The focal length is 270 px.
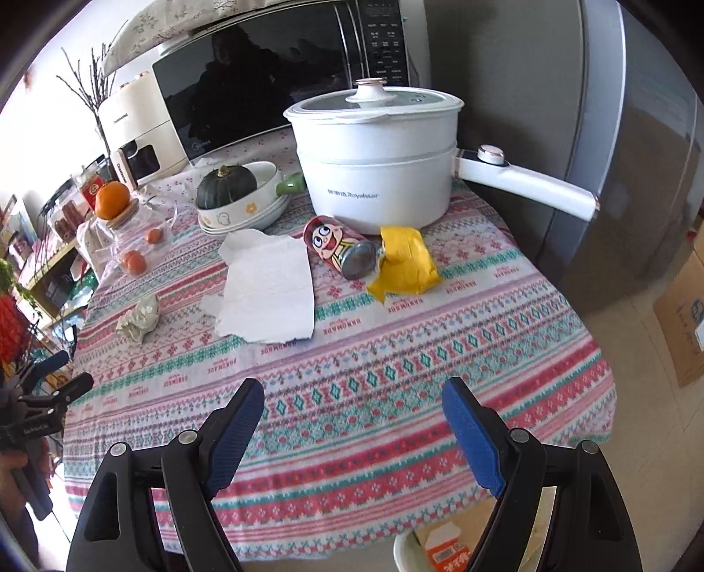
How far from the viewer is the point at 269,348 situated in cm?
27.6

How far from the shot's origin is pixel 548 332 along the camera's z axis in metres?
0.236

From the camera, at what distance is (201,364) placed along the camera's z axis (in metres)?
0.276

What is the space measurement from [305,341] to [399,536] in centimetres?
20.8

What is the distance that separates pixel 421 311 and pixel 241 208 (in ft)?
0.929

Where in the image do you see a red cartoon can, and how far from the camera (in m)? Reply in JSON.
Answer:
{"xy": [339, 251], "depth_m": 0.286}

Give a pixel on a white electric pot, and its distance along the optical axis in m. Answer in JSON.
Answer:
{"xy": [379, 163], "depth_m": 0.259}

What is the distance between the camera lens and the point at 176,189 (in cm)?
46.5

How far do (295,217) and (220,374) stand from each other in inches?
10.70

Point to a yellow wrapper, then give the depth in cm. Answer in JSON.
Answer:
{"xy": [403, 264], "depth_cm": 28.8}

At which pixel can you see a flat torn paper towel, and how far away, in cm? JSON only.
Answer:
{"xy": [269, 291], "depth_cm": 32.2}

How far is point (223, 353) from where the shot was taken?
28.1 cm

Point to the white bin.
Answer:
[407,555]

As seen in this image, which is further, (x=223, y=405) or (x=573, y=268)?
(x=573, y=268)

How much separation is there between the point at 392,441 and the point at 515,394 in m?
0.119

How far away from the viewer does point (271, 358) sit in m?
0.268

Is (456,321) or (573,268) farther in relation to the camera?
(573,268)

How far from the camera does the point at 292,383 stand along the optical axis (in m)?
0.249

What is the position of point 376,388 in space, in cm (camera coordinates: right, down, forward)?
(2.0, 7.0, 23.5)

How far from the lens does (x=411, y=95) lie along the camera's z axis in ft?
0.897

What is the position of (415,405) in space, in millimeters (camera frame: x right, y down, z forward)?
(53, 83, 220)

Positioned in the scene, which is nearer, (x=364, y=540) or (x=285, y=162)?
(x=364, y=540)
